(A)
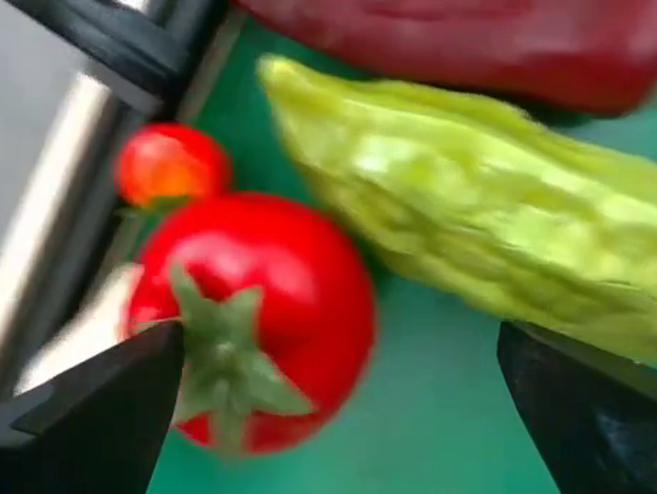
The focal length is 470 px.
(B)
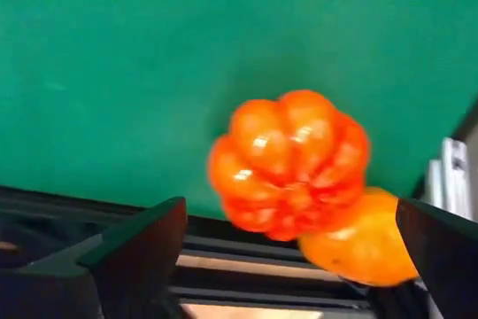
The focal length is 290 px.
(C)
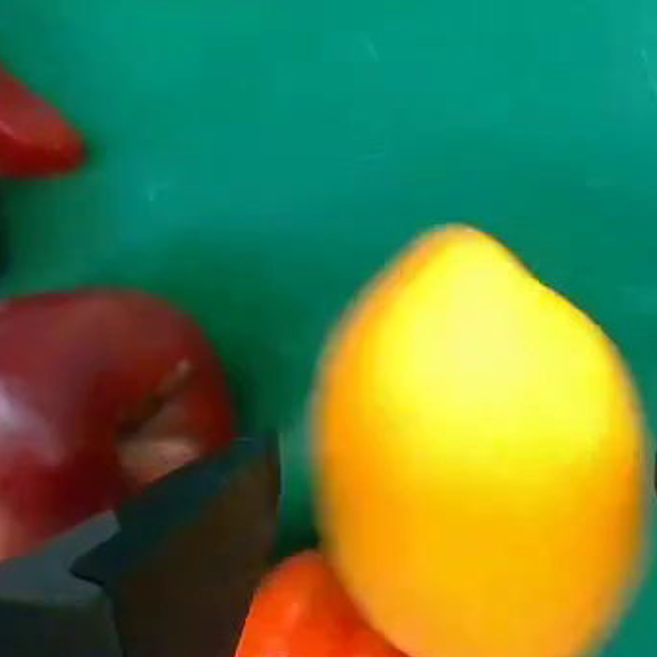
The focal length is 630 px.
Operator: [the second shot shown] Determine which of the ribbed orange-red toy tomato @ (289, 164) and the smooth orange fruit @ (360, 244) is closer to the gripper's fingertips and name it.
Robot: the ribbed orange-red toy tomato
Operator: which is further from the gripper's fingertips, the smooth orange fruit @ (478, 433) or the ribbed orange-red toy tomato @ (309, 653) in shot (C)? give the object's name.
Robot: the ribbed orange-red toy tomato
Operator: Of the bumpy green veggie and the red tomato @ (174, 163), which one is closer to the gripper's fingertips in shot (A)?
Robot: the bumpy green veggie
